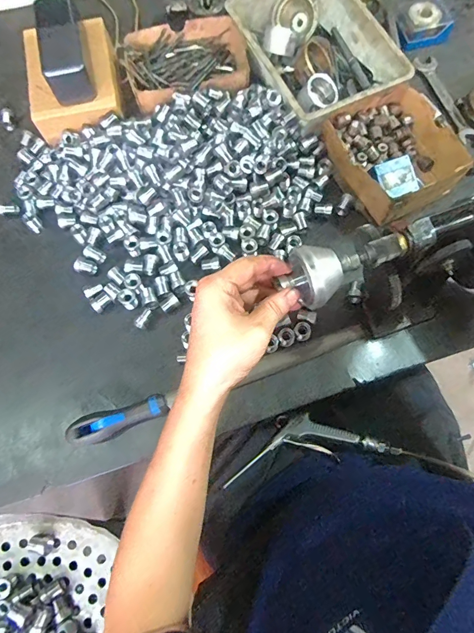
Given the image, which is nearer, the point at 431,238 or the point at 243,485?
the point at 431,238

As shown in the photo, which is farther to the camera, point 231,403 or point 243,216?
point 243,216

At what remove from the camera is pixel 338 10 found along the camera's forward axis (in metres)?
0.605

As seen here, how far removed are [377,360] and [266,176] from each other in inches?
10.98

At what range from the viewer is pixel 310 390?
45.3 centimetres

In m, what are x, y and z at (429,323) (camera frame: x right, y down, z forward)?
(0.241, 0.010, 0.478)

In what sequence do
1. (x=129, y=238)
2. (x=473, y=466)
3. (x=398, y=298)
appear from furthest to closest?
(x=473, y=466), (x=129, y=238), (x=398, y=298)

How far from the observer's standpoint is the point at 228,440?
0.553 m

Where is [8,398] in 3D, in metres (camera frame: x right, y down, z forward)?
(-0.279, 0.100, 0.466)

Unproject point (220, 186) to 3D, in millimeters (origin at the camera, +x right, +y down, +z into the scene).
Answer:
(-22, -170, 518)

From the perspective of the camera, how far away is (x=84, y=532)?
1.485ft

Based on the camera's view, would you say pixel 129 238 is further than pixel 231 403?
Yes

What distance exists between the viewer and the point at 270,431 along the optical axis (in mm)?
582

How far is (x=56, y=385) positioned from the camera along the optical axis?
0.464 meters

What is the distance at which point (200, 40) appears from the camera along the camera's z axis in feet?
2.035

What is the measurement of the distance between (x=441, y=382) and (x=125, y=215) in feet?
3.213

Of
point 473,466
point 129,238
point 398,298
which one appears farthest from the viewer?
point 473,466

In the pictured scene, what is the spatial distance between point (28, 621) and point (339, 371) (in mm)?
444

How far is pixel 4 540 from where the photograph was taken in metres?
0.450

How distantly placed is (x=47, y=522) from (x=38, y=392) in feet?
0.518

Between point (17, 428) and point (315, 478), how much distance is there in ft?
1.284

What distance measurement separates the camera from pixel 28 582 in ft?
1.417

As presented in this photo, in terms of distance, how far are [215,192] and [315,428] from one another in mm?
365
